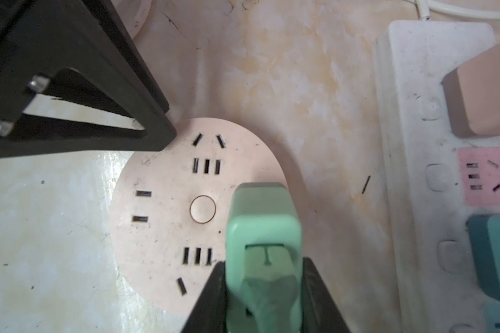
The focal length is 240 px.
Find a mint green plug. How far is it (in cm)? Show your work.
Location: (262, 222)
Edges: (226, 261), (301, 261)
Size in the image = 301 - 226 = 75 px
Physical size: about 2.5 cm
Distance = focal length * physical size / size in the image = 240 * 2.5 / 75 = 8.0 cm
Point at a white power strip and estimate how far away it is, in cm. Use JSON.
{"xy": [452, 178], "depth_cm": 15.0}
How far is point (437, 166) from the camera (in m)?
0.151
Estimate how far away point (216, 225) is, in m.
0.135
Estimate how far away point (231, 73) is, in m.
0.183
